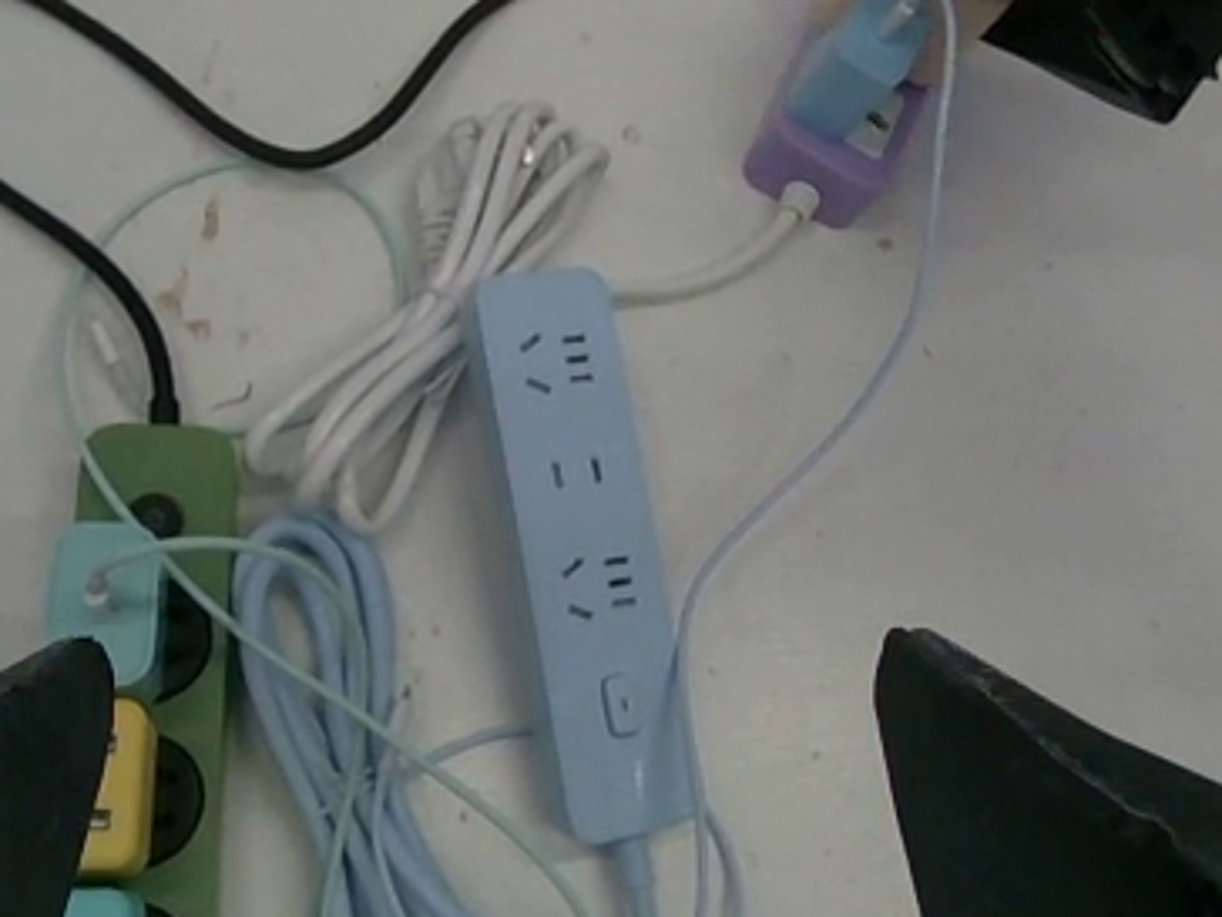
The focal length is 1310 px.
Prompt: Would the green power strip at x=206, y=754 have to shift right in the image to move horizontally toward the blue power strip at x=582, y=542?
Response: yes

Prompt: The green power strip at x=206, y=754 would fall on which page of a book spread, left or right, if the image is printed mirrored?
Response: right

